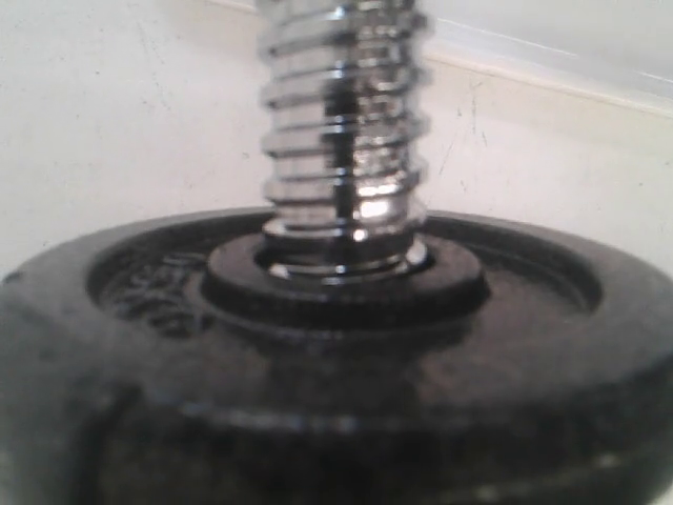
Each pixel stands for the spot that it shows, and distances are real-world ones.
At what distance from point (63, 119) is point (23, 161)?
16 mm

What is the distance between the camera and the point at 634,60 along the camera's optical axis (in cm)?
18.5

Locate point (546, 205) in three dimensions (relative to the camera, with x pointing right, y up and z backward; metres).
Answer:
(0.075, 0.008, -0.183)

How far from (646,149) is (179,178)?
0.162 m

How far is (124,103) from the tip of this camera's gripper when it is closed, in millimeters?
98

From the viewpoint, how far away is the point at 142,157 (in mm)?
154

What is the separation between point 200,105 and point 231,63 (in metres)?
0.016

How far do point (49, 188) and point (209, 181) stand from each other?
44 millimetres

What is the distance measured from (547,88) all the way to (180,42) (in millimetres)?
122

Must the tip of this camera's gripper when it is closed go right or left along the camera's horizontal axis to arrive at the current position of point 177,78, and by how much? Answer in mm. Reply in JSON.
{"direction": "left", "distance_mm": 48}

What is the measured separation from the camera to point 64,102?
0.148m

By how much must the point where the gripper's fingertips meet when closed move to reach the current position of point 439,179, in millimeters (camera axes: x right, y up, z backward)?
(34, 49, -59)

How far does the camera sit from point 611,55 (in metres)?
0.184

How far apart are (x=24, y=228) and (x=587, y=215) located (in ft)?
0.597

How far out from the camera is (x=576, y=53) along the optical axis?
182 mm

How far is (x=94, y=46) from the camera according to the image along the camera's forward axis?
0.486 feet

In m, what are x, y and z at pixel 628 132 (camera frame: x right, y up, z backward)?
(0.104, 0.034, -0.186)

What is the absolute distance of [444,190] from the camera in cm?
17.9

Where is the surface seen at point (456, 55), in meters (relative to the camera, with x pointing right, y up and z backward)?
(0.041, 0.059, -0.176)

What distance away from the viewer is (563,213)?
0.606 feet

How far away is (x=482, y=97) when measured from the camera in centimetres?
17.7
